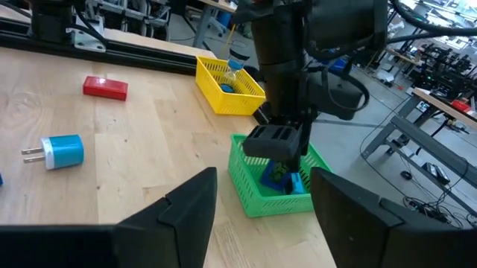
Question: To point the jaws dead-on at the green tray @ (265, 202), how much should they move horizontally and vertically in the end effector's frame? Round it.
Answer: Right: 0.02 m, down: 0.12 m.

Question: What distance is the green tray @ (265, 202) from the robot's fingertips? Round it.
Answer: Roughly 0.19 m.

